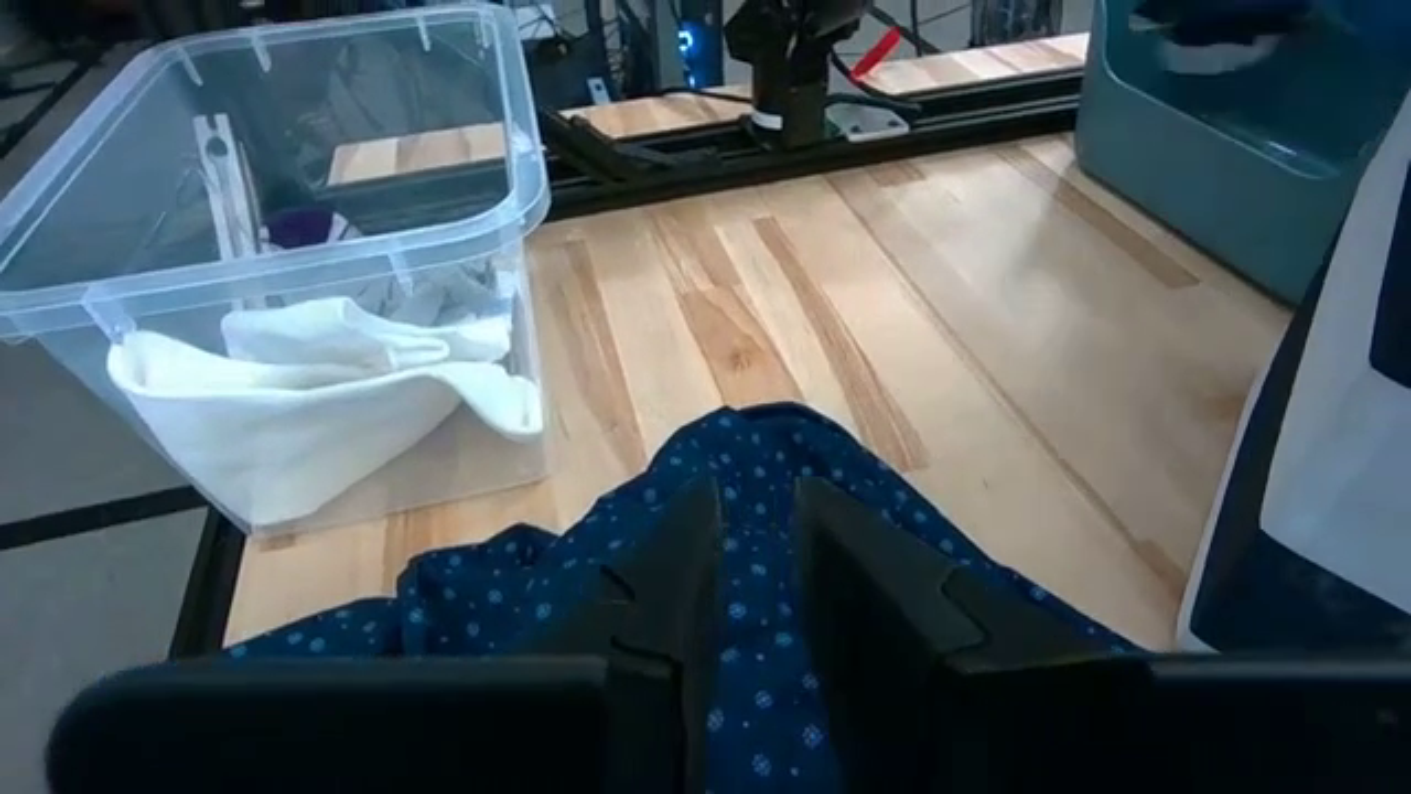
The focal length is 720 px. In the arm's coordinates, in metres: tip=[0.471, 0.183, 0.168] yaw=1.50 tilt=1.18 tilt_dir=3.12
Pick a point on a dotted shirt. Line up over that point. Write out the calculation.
Dotted shirt: at (757, 477)
Where the gripper would land: (788, 743)
Offset right in the image ≈ -0.004 m
Offset up in the image ≈ 0.126 m
Image right, in the arm's axes = (cos(yaw), sin(yaw)) = (cos(1.50), sin(1.50)) = (0.071, 0.997)
Image up, in the arm's axes = (-sin(yaw), cos(yaw)) = (-0.997, 0.071)
Move = offset right · image right + offset up · image up = -0.004 · (0.071, 0.997) + 0.126 · (-0.997, 0.071) = (-0.126, 0.005) m
Target = tip + move = (0.471, 0.183) + (-0.126, 0.005) = (0.345, 0.188) m
Distance to move = √((-0.126)² + 0.005²) = 0.126 m
Lined up to begin with (within 0.02 m)? 0.126 ≥ 0.02, so no
